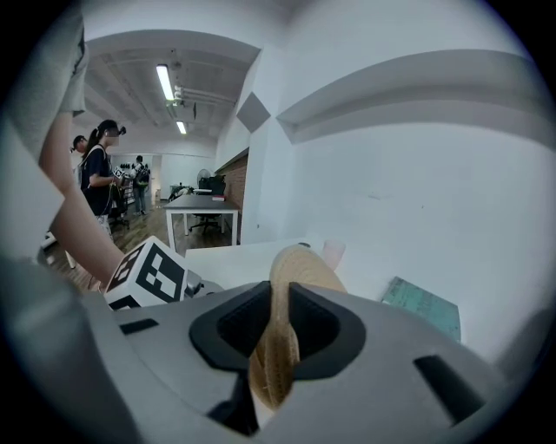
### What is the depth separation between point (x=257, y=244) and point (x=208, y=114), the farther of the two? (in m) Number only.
2.63

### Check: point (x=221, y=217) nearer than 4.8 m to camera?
yes

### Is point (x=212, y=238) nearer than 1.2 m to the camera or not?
no

